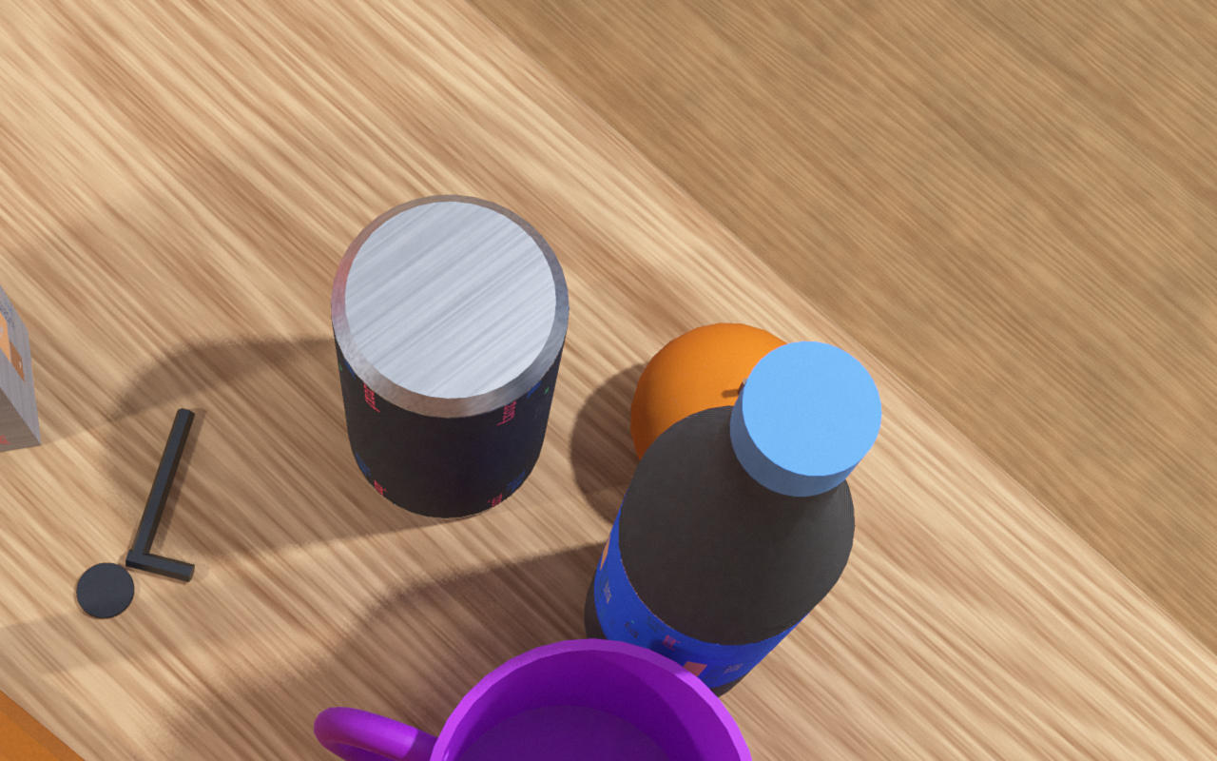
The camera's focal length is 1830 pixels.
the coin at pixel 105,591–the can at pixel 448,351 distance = 16.7 cm
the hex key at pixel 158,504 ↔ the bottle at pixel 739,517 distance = 24.6 cm
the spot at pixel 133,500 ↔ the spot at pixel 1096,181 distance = 96.4 cm
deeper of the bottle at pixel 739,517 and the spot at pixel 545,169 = The spot at pixel 545,169
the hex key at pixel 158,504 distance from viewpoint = 59.8 cm
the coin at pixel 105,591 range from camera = 59.1 cm
